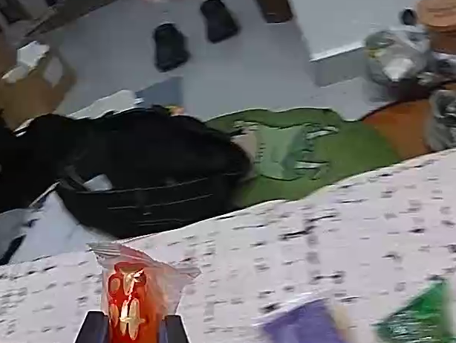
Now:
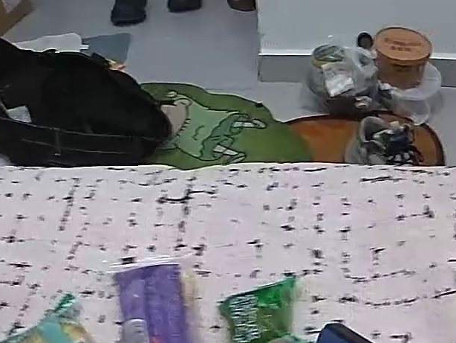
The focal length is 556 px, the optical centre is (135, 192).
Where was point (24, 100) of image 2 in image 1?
[99, 168]
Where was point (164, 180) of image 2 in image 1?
[280, 216]
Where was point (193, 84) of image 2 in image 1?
[257, 108]
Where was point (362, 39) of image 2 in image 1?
[406, 16]
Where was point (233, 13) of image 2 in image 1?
[272, 27]
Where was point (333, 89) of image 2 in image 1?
[394, 74]
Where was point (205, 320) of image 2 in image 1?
out of view
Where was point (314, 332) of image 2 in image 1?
out of view
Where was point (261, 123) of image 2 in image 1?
[333, 127]
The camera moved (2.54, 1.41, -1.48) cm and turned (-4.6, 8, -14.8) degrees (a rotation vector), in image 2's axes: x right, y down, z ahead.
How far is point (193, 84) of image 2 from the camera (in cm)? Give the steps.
Match in image 1: (257, 108)
Lens distortion: small
Without the rotation = (257, 108) rotated by (4.6, -8, 14.8) degrees = (202, 89)
Parallax in x = 202 - 193 = 9 px, too small to triangulate
Depth by eye ≈ 143.0 cm
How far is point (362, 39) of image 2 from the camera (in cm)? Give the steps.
Match in image 1: (406, 16)
Lens distortion: too large to triangulate
Depth by eye ≈ 121.9 cm
